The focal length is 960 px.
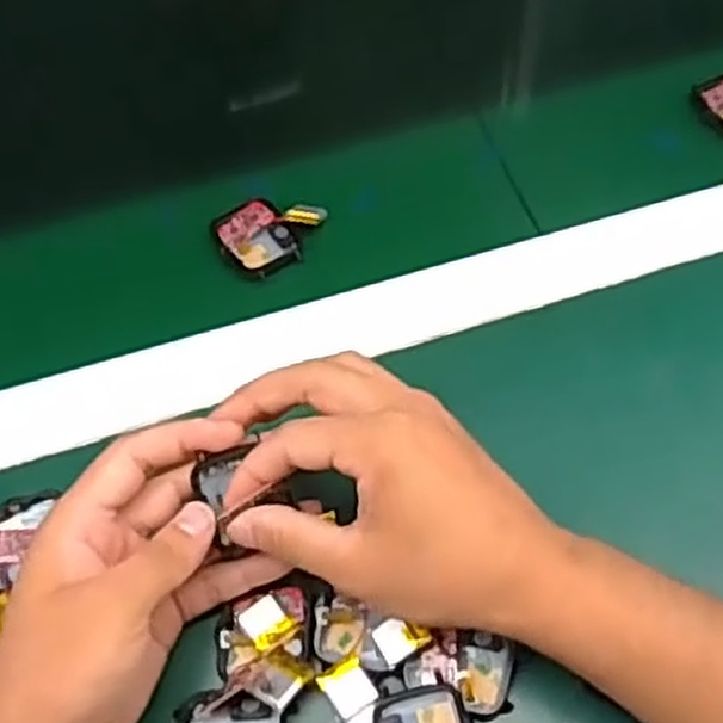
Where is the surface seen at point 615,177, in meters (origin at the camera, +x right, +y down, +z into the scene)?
(0.141, -0.103, 0.522)

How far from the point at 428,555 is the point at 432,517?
0.014 m

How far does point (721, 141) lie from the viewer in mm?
529

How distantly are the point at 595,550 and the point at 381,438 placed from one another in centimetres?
9.1

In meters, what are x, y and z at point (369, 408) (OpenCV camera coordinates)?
(0.003, 0.018, 0.361)

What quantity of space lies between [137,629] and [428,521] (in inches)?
4.35

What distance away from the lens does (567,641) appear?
34.2cm

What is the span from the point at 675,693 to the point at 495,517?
8.8 cm

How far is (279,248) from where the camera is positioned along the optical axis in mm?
507

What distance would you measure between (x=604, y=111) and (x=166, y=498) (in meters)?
0.330

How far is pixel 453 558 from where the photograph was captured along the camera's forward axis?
34.4cm

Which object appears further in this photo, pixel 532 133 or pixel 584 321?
pixel 532 133

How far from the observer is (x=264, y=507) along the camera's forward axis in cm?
37.5

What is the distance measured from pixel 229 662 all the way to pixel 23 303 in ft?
0.704

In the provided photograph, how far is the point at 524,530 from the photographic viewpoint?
1.140 ft

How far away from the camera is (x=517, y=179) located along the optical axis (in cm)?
52.8

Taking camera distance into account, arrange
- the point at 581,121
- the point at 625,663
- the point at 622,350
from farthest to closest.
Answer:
the point at 581,121
the point at 622,350
the point at 625,663

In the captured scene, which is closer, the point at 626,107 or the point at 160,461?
the point at 160,461

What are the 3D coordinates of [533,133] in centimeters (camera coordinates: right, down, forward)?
(9.9, -13.1, 54.2)

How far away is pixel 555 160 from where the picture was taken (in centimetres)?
53.1

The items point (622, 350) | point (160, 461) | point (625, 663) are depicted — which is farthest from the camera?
point (622, 350)

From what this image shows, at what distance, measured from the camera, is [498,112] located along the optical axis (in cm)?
55.1

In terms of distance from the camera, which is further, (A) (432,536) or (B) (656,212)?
(B) (656,212)
